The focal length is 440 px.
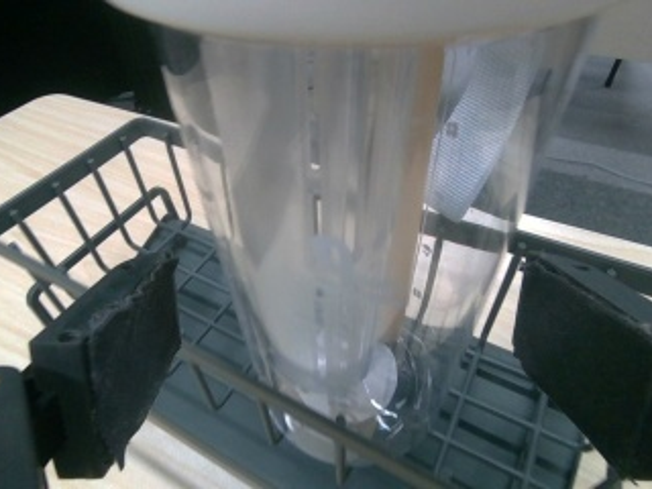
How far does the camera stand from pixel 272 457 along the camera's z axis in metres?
0.19

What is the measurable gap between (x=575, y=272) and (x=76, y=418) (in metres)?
0.09

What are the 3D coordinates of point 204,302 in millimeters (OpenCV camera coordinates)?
(-64, 31, 231)

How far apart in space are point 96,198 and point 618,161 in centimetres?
142.4

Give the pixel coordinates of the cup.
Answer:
(333,255)

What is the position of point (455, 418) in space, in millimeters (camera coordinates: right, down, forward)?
(53, 72, 186)

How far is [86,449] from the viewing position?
0.211ft

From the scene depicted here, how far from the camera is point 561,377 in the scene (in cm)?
8.4

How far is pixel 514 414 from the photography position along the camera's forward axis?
18.1 centimetres

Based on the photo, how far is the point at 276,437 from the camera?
0.622 feet

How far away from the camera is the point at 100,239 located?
0.716 ft

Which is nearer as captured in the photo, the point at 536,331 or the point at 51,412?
the point at 51,412

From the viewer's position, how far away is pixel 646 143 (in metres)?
1.37

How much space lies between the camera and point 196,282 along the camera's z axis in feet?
0.78

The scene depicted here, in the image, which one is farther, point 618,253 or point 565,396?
point 618,253

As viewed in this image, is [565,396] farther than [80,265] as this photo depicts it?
No
